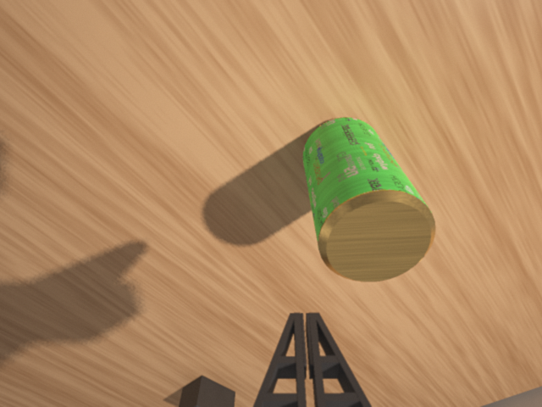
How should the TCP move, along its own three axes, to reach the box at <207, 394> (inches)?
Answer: left by 4.2 inches, down by 13.3 inches, forward by 6.2 inches
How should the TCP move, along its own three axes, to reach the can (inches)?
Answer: right by 1.3 inches, up by 1.0 inches, forward by 2.0 inches
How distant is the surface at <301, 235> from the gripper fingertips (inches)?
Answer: 7.7 inches
